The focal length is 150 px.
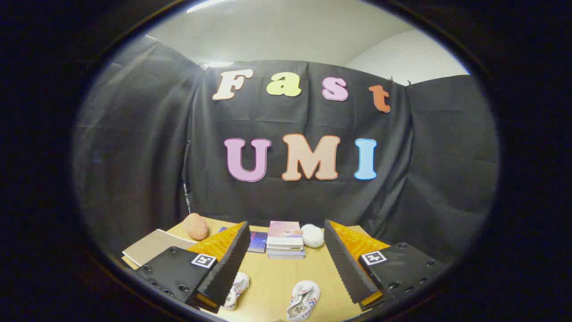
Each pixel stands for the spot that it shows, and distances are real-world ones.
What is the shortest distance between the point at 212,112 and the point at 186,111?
21.6 cm

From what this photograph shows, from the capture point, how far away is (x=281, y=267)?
0.45m

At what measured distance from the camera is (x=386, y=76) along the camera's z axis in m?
0.83

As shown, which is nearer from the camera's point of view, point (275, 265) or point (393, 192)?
point (275, 265)

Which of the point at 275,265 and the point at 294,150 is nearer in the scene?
the point at 275,265

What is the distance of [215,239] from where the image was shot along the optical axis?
0.10 meters

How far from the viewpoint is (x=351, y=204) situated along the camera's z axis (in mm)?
889

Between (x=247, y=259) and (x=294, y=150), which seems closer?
(x=247, y=259)

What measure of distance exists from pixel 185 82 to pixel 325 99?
1.02 m

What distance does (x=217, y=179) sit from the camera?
2.903 feet

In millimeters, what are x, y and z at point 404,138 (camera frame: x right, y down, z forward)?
(833, -230, 809)

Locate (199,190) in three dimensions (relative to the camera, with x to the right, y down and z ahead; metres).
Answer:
(-0.621, 0.189, 0.871)

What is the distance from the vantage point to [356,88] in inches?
33.64

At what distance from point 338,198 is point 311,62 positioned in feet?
3.85

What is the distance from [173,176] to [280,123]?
0.84 meters

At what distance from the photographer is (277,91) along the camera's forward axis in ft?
2.82

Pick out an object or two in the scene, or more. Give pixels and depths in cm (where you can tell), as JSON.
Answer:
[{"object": "beige folder", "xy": [154, 246]}, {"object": "dark book", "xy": [258, 241], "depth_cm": 58.6}, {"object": "wooden table", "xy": [273, 281]}]

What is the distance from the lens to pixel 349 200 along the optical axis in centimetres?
88.9
